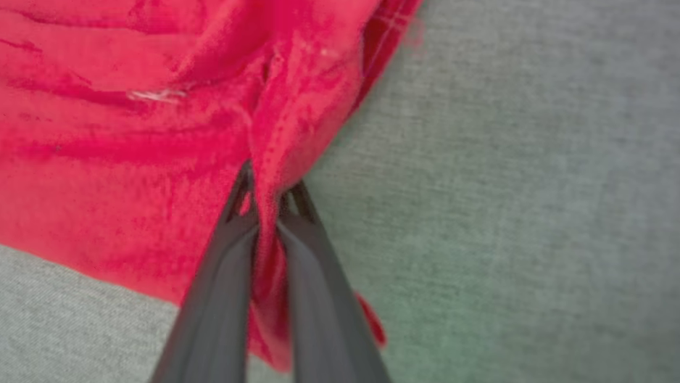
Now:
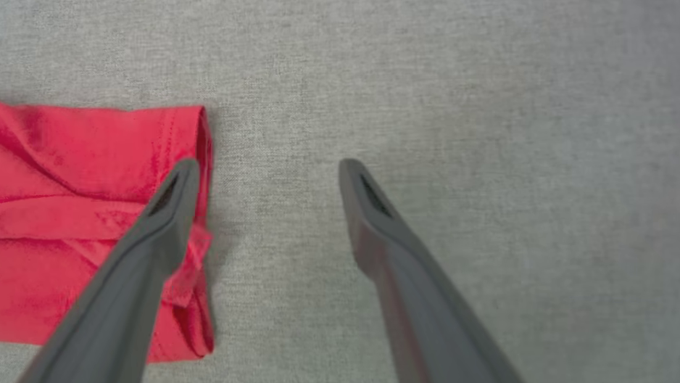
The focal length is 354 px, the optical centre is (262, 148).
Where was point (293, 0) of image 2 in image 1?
[619, 11]
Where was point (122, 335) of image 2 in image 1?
on the gripper
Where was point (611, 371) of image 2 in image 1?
out of view
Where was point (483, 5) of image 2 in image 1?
out of view
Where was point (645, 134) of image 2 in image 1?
out of view
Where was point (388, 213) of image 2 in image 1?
on the gripper
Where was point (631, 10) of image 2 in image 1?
out of view
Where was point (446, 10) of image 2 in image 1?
out of view
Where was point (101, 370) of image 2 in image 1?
on the gripper
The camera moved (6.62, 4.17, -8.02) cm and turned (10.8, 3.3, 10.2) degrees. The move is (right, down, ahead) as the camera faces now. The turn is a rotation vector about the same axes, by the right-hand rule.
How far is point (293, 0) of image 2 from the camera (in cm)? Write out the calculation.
Match in image 1: (619, 11)
Lens distortion: too large to triangulate
Estimated depth: about 18.0 cm
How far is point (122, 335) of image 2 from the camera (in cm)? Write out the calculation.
Match in image 1: it moves with the camera, so can't triangulate
Estimated depth: about 6.1 cm
